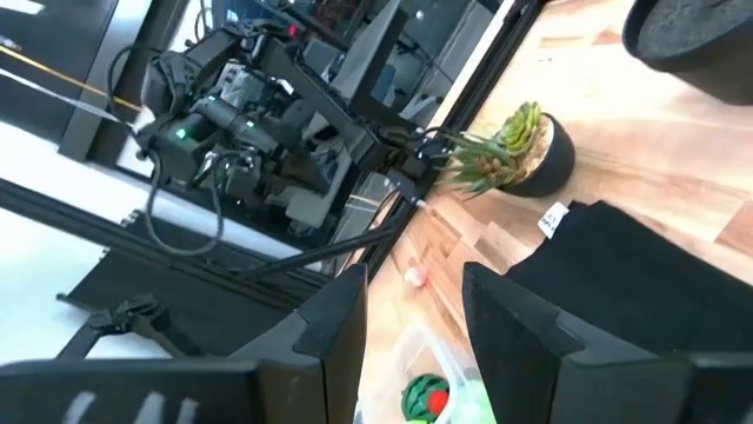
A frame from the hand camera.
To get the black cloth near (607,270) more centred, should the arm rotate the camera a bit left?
No

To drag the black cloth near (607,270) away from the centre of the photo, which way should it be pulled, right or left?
Right

